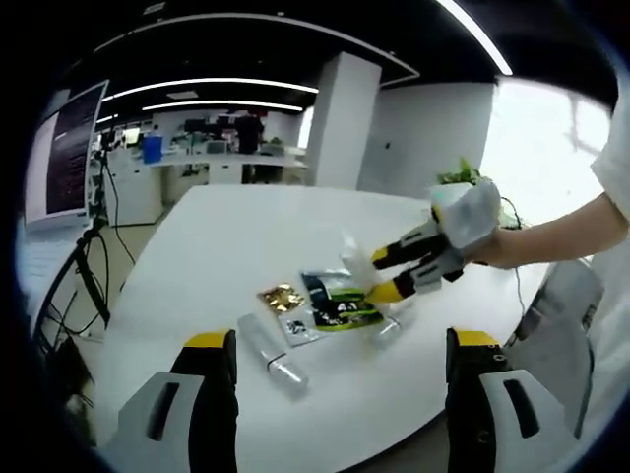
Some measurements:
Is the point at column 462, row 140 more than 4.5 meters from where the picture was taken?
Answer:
No
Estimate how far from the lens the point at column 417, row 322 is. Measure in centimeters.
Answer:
33.5 centimeters
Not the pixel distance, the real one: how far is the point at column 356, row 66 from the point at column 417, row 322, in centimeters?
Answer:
318.5 centimeters
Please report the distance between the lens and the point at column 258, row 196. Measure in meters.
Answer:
0.853 meters
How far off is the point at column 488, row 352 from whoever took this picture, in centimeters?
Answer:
6.9 centimeters
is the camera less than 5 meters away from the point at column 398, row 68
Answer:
Yes
